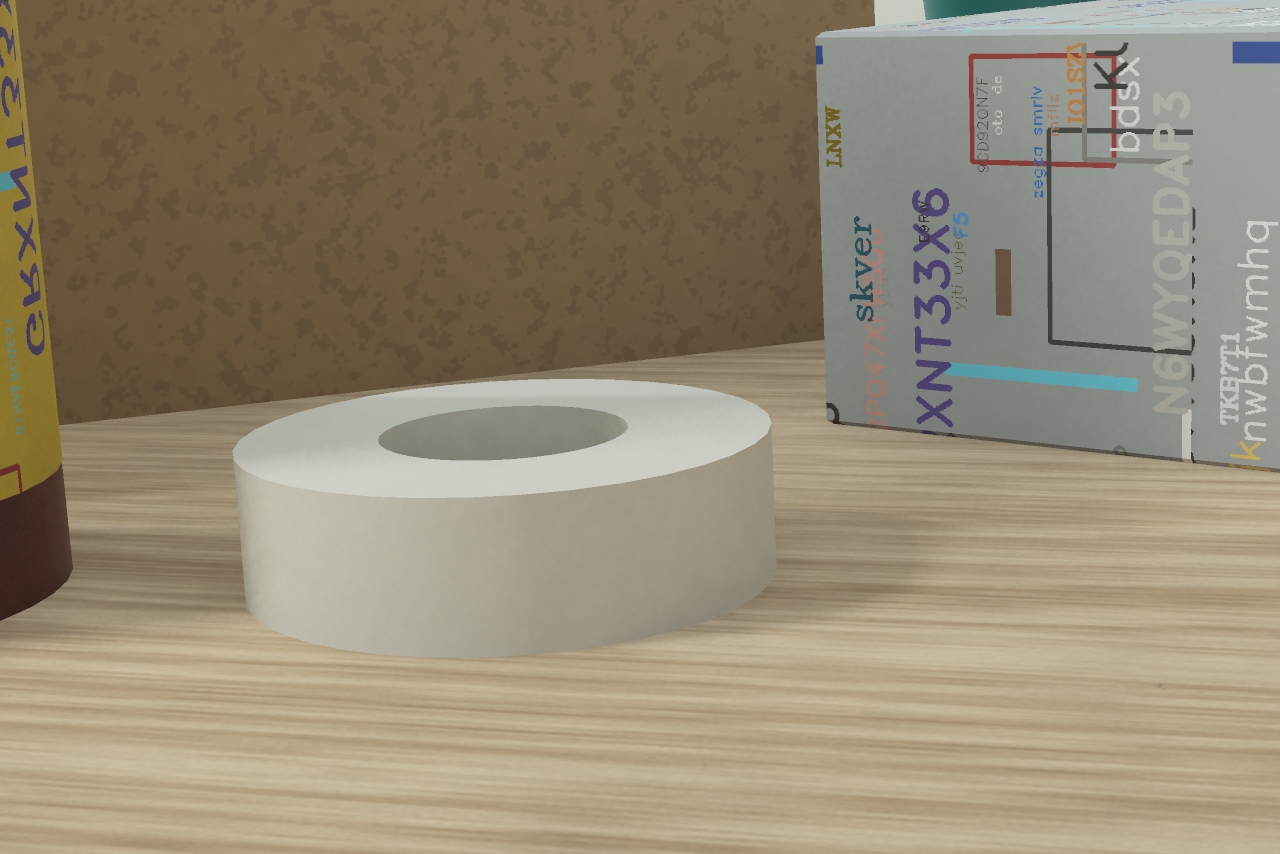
Please compare the surface at x=284, y=301 and the surface at x=673, y=785 and say which is nearer to the camera.
Answer:
The surface at x=673, y=785
Depth of the surface at x=746, y=10 from the viewer?
Answer:
43.2 centimetres
Depth of the surface at x=967, y=88 from the viewer?
Answer:
34.5 centimetres
Say how far the surface at x=314, y=342 is from the surface at x=284, y=301.
Answer:
0.9 centimetres
What's the as-the-crow-flies distance from the surface at x=673, y=785 to the surface at x=967, y=88?
Answer:
16.0 centimetres
Quick one: depth of the surface at x=660, y=289?
Answer:
43.6 centimetres
